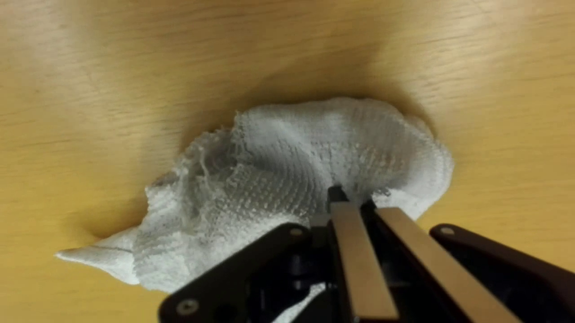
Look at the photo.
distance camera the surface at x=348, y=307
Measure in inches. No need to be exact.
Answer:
3 in
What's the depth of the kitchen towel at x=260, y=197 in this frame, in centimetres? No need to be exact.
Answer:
18 cm
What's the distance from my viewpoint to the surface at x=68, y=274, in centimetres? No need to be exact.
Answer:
34 cm
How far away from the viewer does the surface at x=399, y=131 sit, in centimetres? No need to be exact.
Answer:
17 cm
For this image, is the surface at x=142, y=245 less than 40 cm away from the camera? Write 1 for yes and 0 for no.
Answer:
1
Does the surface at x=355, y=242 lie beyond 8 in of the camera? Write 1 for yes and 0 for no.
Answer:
0
